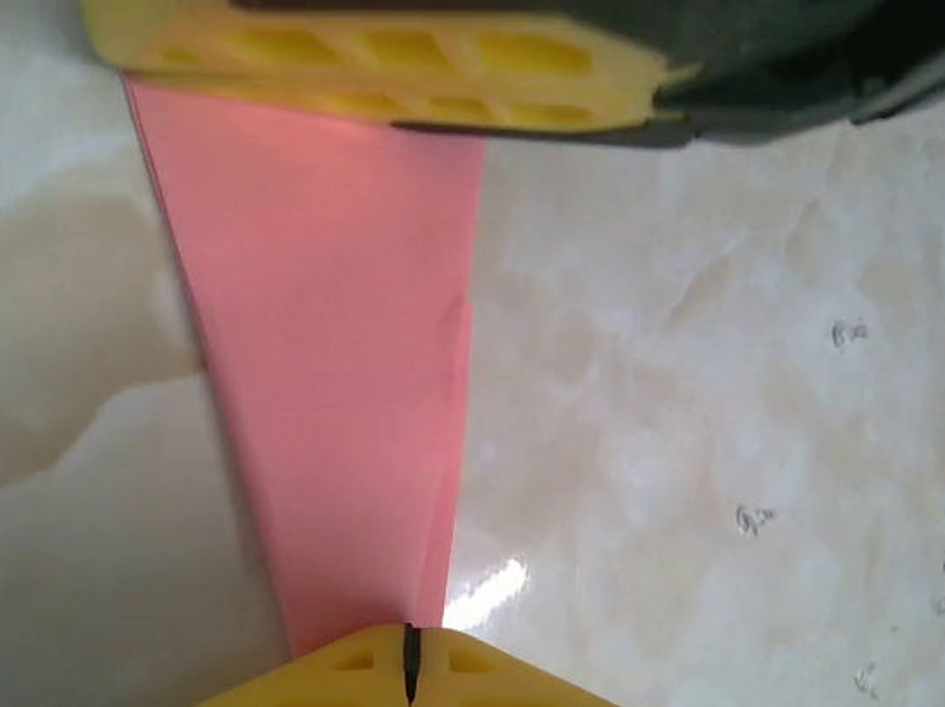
i need the depth for the pink paper at (322, 231)
[A] 53mm
[B] 90mm
[C] 31mm
[D] 18mm
B
The pink paper at (322, 231) length?
[A] 297mm
[B] 143mm
[C] 69mm
C
